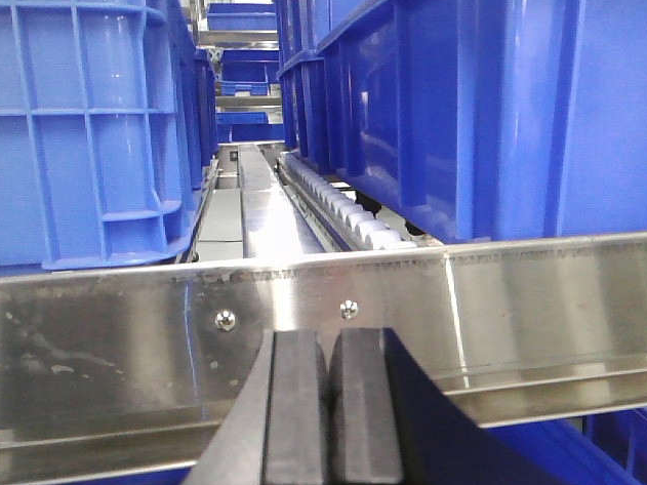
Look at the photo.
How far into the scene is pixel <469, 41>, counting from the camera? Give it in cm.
25.8
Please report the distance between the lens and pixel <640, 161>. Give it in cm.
27.3
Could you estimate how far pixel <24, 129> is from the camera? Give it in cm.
24.2
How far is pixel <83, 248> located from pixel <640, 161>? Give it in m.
0.301
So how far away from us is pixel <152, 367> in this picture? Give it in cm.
22.3
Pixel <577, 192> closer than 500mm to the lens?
yes
